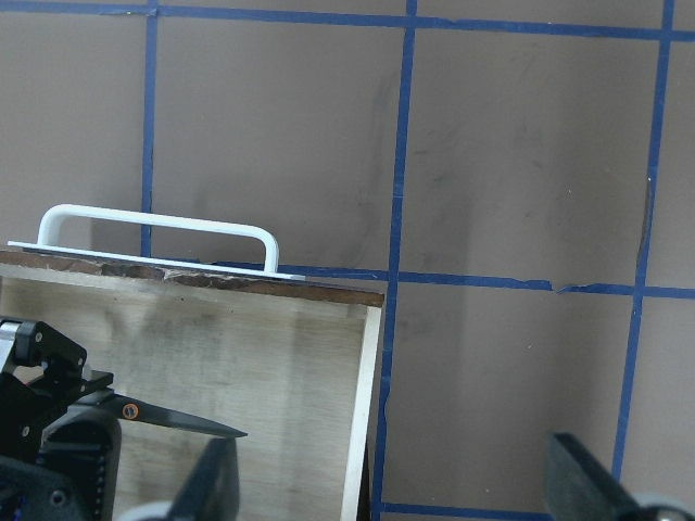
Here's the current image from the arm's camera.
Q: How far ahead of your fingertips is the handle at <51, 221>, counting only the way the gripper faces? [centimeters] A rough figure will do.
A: About 19 centimeters.
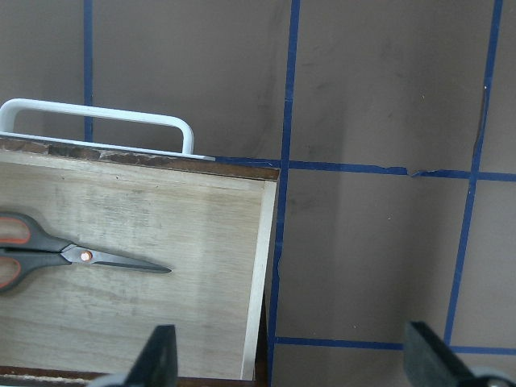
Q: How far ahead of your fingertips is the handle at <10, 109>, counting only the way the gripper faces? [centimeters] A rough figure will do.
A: About 16 centimeters.
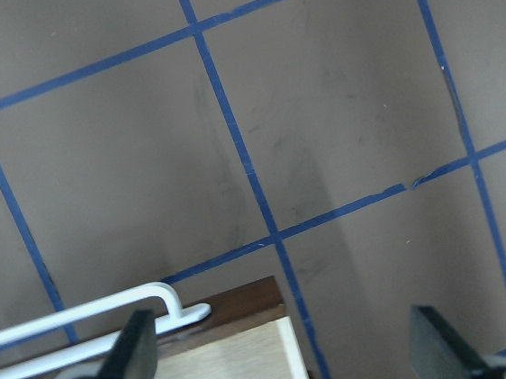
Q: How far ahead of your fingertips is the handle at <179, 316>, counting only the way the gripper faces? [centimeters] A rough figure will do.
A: About 14 centimeters.
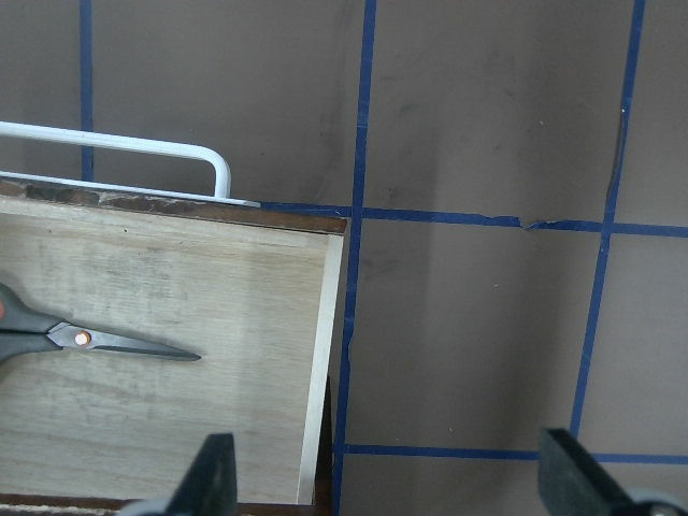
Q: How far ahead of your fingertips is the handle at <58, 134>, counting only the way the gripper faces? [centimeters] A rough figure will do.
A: About 15 centimeters.
